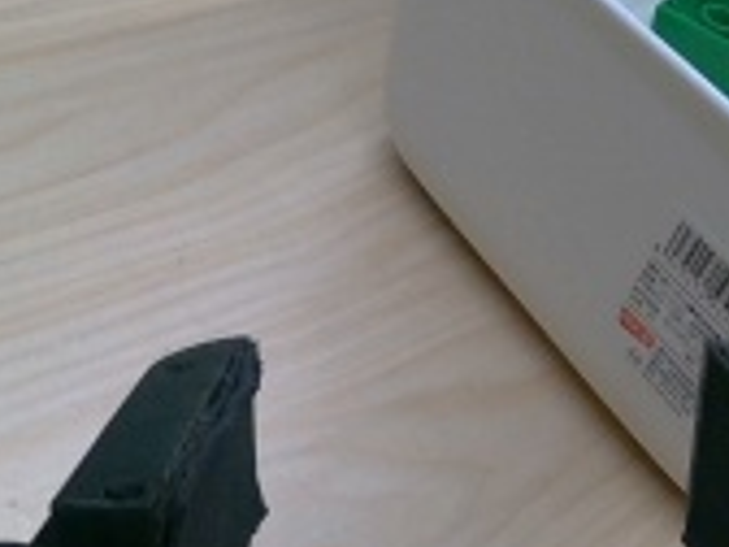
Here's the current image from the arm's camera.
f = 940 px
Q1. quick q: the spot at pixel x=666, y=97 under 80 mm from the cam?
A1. no

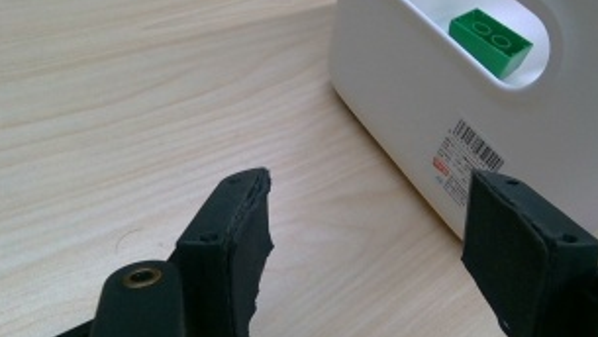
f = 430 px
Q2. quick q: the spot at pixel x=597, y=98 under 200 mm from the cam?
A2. yes

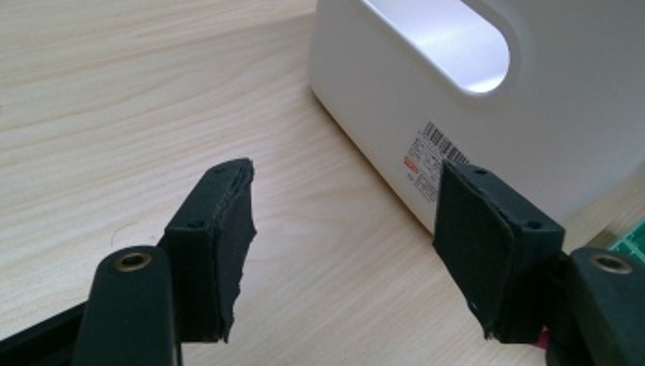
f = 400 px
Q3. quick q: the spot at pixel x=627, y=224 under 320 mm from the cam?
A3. yes

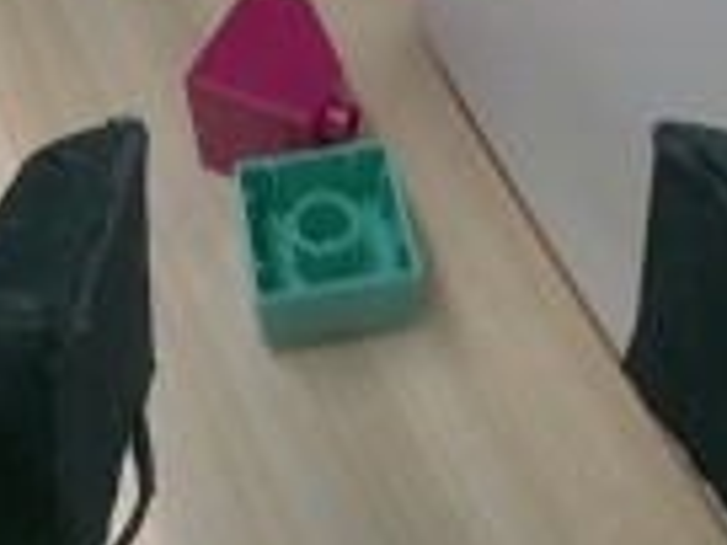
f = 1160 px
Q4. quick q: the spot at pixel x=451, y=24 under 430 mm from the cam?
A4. yes

